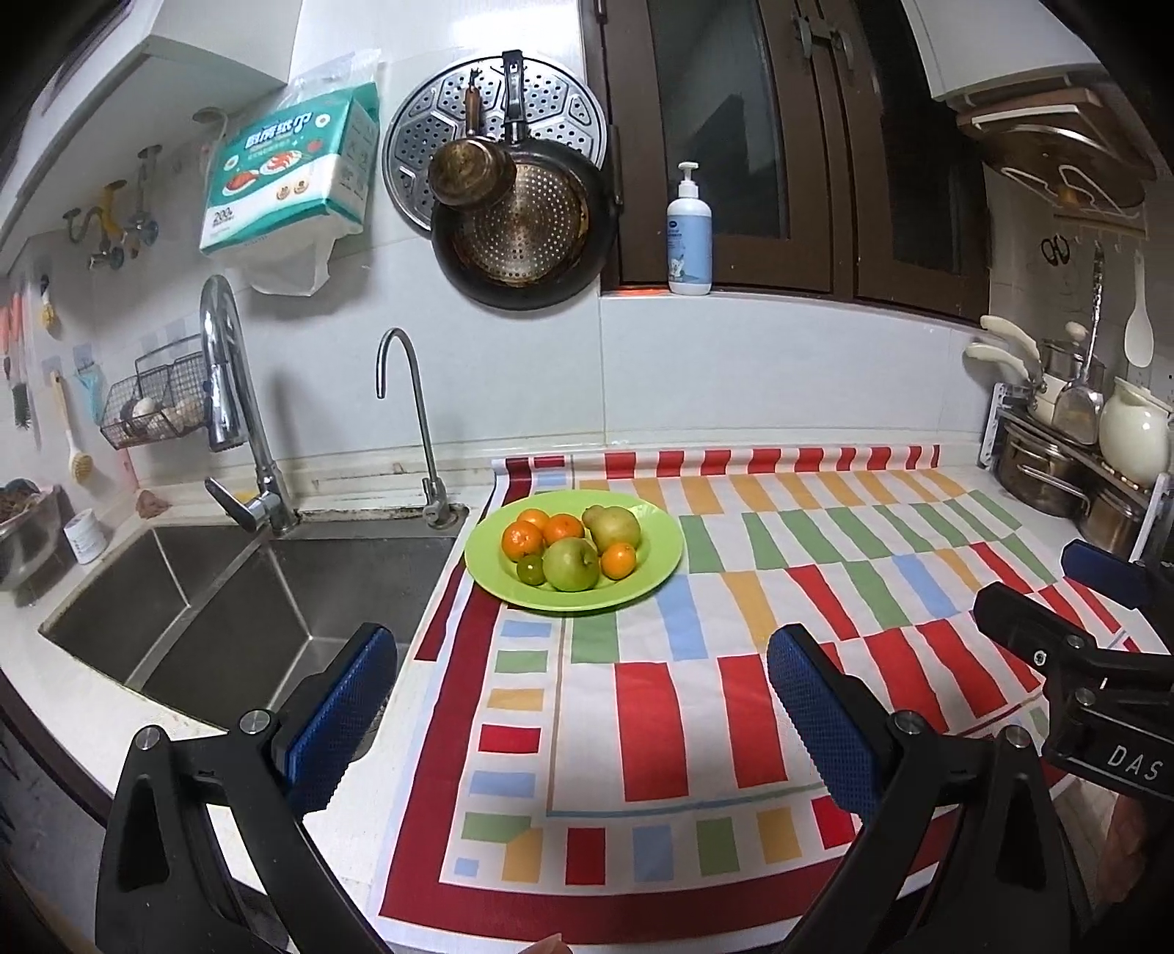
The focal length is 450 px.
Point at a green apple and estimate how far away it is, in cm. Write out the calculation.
Position in the image: (570, 563)
Edges: (567, 535), (574, 592)
Apparent span = sqrt((574 - 567)^2 + (592 - 535)^2) = 57 px
Real span ≈ 5.1 cm
Depth = focal length * real span / apparent span = 450 * 5.1 / 57 = 40.3 cm
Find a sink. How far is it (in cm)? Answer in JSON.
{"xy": [243, 587], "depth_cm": 47.0}
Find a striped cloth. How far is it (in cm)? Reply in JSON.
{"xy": [660, 705], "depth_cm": 29.1}
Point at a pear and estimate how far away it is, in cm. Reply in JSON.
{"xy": [615, 528], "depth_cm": 43.0}
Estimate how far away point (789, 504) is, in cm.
53.3
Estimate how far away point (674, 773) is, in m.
0.241
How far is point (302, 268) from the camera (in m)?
0.454
